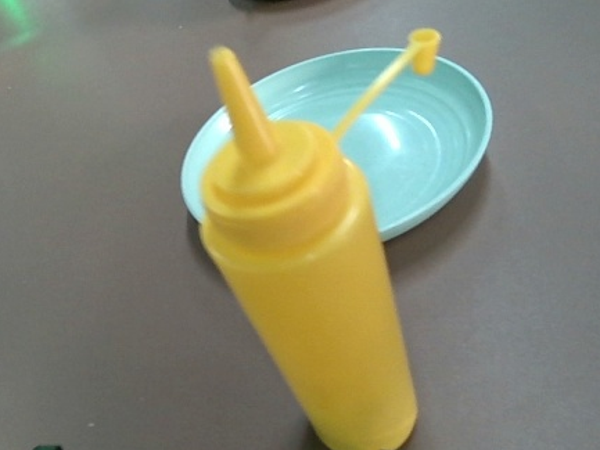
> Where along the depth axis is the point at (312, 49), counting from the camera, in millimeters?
490 millimeters
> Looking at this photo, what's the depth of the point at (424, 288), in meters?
0.281 meters
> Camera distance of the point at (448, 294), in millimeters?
275 millimeters
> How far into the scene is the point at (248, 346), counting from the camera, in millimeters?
282 millimeters
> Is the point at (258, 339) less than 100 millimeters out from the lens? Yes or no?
no
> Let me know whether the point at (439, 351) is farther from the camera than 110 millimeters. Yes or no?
yes
